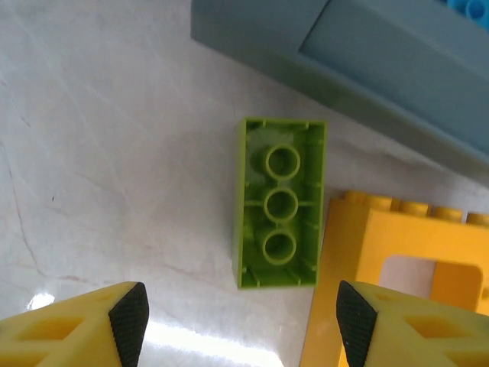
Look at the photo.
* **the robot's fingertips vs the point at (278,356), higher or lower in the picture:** Higher.
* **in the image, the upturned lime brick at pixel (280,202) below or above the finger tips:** Above.
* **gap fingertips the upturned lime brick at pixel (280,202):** 4.0 cm.
